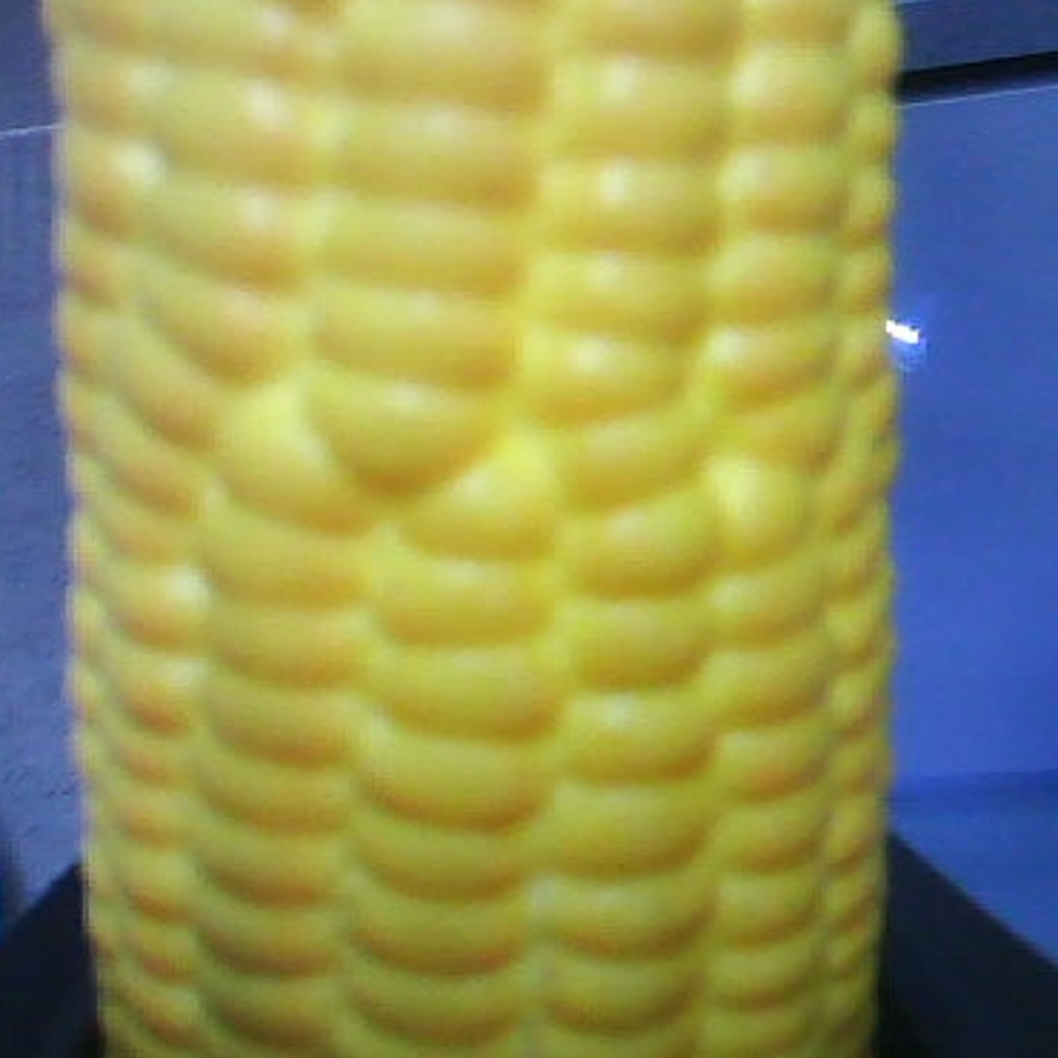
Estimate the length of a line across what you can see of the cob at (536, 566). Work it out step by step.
Actual size ≈ 4.6 cm
Edge pixels: (75, 566), (887, 566)
Size in the image = 887 − 75 = 812 px
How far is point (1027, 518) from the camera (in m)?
1.021
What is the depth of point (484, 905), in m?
0.073
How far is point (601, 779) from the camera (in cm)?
7.2
